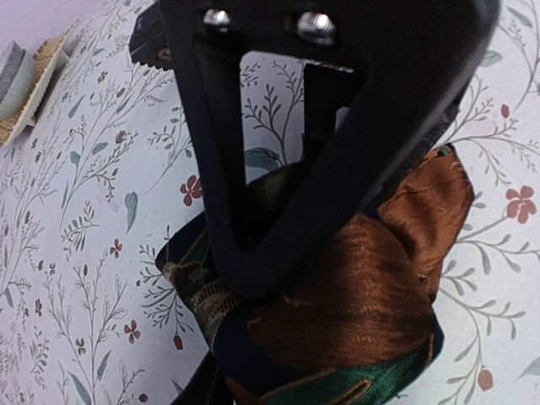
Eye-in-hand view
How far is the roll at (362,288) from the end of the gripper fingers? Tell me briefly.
It measures 5.0 cm.
